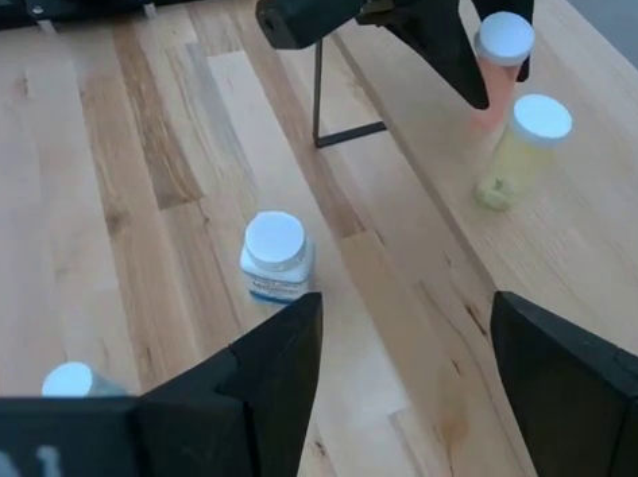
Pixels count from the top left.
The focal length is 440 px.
Q: How close are the fingertips to the small pinkish medicine bottle, distance-wise in centimetres?
A: 16.8 centimeters.
